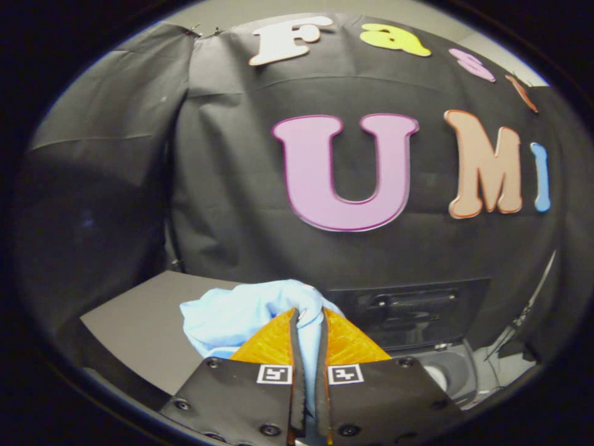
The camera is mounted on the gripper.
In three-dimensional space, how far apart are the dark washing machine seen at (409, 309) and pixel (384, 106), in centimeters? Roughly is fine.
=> 49cm
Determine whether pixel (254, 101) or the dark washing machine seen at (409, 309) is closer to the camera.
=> The dark washing machine seen at (409, 309)
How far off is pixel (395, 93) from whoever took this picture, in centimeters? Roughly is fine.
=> 33cm
